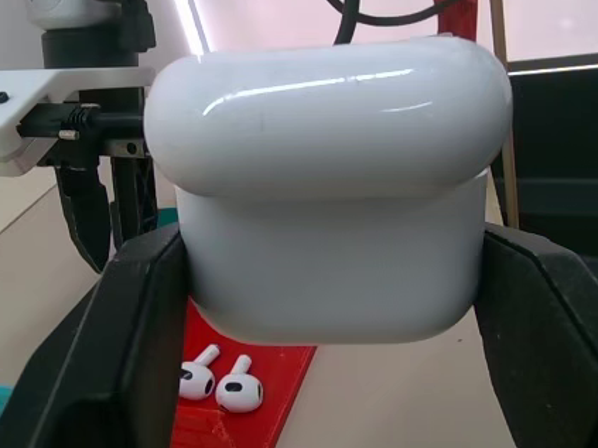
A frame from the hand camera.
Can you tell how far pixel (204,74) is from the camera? Close to 3.0 inches.
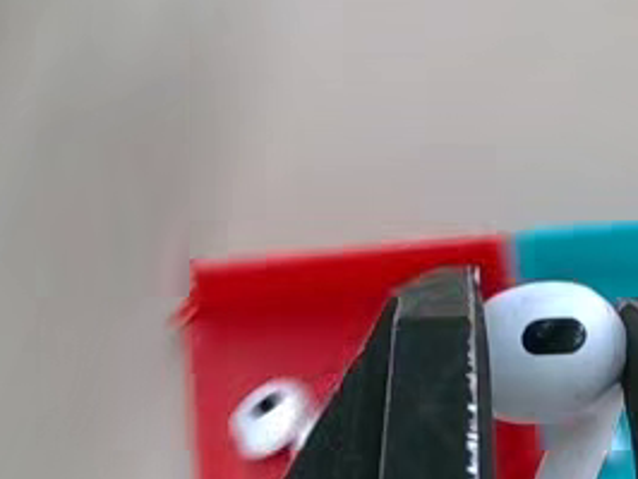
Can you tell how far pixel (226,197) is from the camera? Close to 9.9 inches.
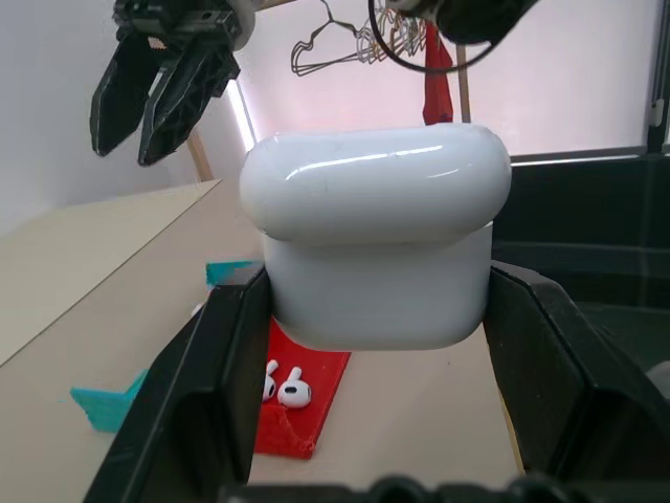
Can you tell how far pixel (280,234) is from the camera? Close to 3.1 inches.
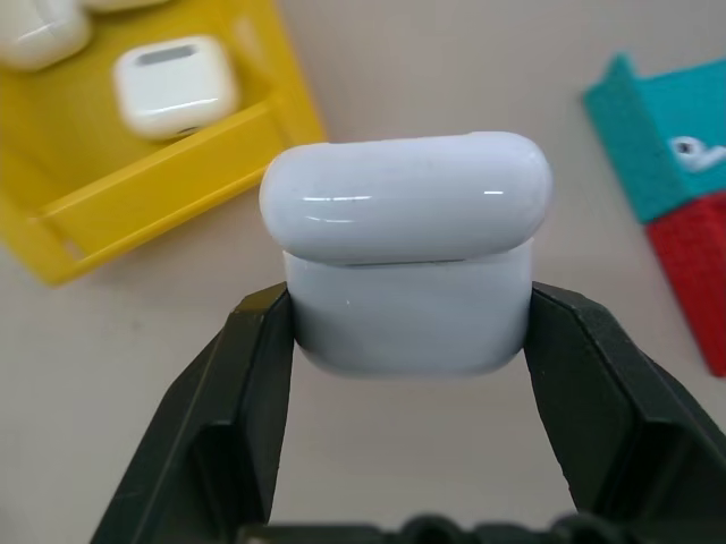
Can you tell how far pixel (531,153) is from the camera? Close to 3.1 inches.
